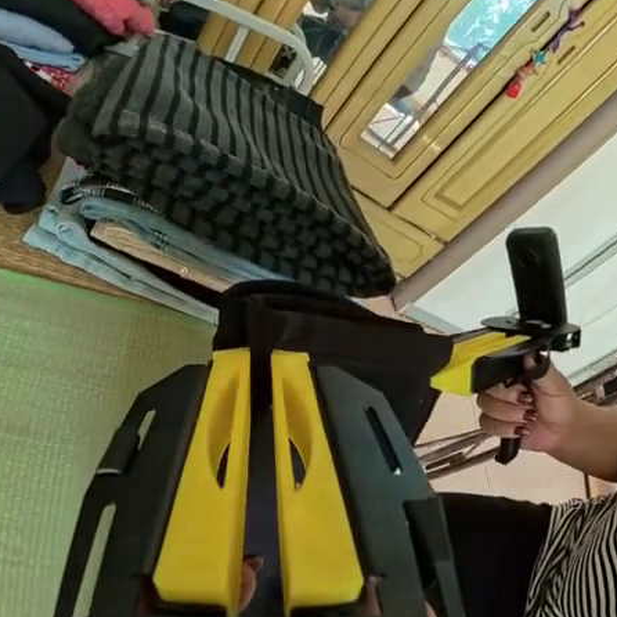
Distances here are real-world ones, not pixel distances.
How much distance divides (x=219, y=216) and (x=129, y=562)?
46.6cm

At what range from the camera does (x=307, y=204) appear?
505 mm

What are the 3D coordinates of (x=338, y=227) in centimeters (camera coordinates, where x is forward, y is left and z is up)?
(53.3, -4.2, 11.1)

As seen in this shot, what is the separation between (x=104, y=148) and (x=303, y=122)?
0.41m

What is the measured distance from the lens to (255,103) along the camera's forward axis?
1.955 ft

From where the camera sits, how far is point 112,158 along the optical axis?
37.9cm

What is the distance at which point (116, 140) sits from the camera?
370 millimetres

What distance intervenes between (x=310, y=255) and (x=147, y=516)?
504mm

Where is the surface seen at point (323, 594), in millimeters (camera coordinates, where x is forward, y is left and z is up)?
(56, -4, -49)

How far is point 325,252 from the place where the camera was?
1.825ft

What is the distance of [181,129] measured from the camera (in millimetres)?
414

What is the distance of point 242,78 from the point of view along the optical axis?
0.62m

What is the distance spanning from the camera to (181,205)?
46.0 centimetres

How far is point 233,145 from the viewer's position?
46.1 centimetres

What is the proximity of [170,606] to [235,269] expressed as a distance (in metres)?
0.53

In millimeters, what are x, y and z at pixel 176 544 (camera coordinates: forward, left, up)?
(60, 24, -43)
